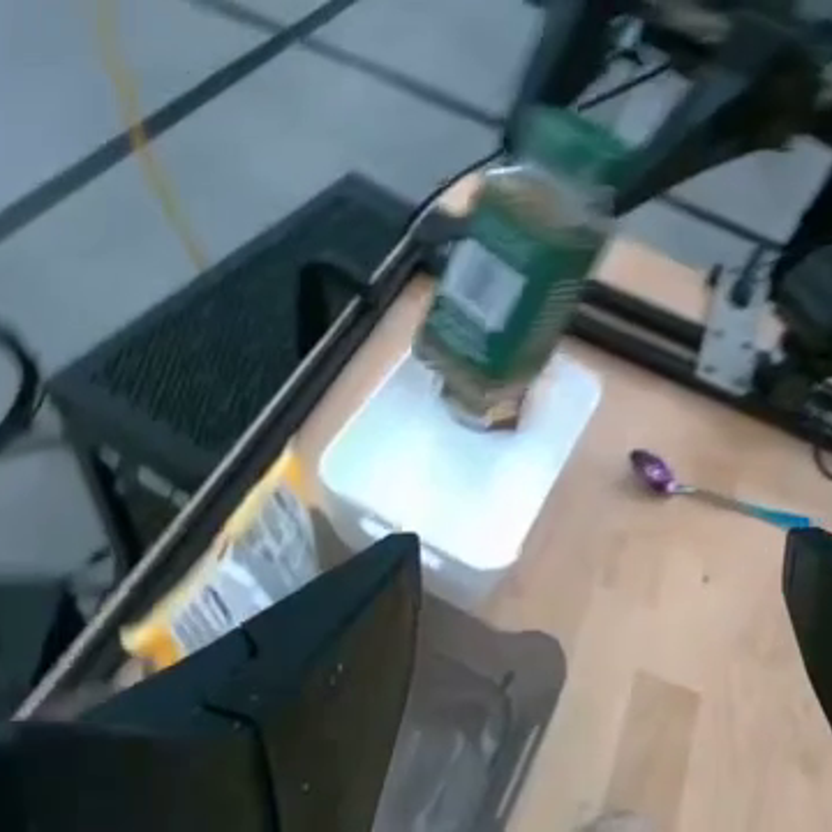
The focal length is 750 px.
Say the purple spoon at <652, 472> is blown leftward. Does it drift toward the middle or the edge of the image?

The middle

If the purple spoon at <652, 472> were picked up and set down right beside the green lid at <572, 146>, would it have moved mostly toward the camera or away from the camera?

Toward the camera

